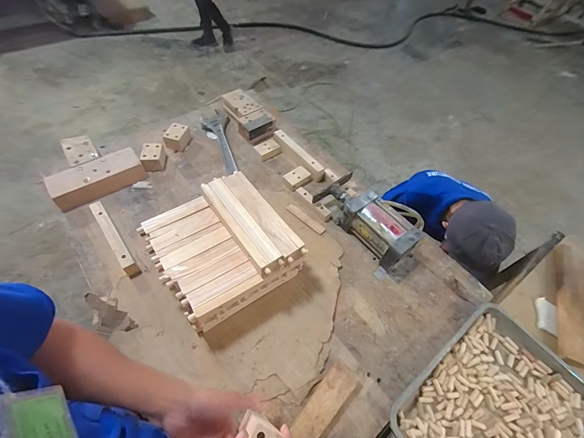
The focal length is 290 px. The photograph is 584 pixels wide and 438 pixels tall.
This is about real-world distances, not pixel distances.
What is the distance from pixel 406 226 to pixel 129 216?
2.378 ft

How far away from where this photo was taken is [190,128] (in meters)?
0.966

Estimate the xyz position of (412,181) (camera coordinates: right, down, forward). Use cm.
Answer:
(48.3, -15.1, 117.5)

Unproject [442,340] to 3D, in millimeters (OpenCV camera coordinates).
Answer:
(342, 277, 670)

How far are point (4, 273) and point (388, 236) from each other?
8.878 feet

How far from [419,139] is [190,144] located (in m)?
1.950

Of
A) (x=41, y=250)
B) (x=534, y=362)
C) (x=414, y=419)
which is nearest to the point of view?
(x=414, y=419)

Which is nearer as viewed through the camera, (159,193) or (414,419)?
(414,419)

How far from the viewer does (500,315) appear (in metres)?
0.691

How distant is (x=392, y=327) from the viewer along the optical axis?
2.240ft

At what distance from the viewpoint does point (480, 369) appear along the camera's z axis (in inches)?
25.08

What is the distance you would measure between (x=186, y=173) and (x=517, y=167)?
2327mm

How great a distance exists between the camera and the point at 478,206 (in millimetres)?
863

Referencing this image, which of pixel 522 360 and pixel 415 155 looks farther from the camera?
pixel 415 155

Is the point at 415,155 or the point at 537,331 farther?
the point at 415,155

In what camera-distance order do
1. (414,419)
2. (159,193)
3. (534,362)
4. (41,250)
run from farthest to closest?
(41,250) > (159,193) > (534,362) > (414,419)

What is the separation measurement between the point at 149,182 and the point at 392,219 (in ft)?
2.247

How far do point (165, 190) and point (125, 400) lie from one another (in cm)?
57.0

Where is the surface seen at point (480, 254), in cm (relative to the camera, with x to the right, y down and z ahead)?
(54.2, 10.3, 84.4)

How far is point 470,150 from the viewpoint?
2.327 meters

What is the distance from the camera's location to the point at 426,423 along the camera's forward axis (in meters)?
0.576

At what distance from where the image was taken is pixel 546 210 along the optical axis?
6.625 feet

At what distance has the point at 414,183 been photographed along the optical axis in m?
1.157
